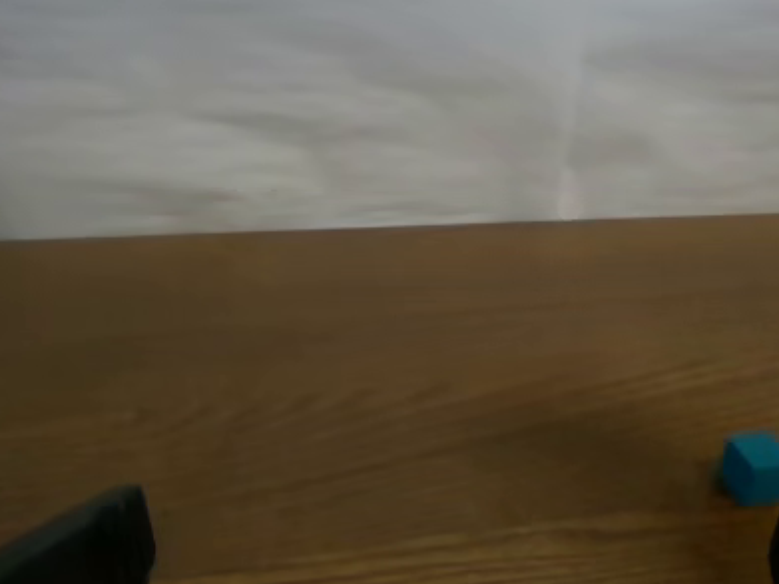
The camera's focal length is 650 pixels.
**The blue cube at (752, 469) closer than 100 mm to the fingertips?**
no

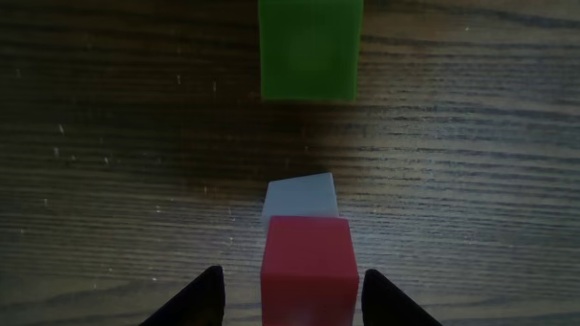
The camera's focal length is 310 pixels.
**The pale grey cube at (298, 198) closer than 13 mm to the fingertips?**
no

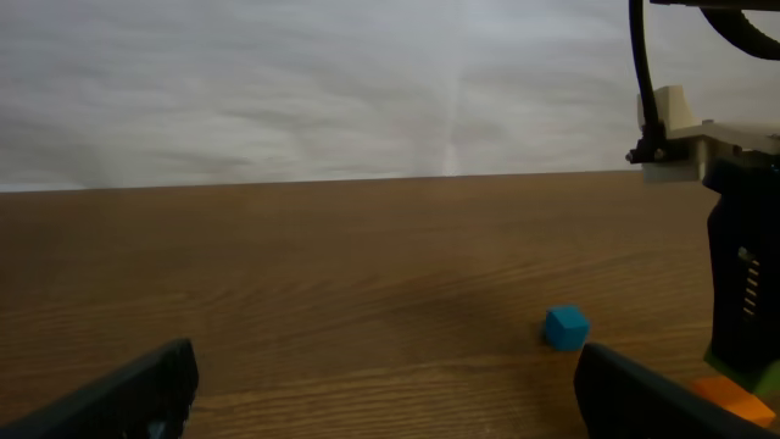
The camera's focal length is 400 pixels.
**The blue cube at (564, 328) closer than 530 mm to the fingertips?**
yes

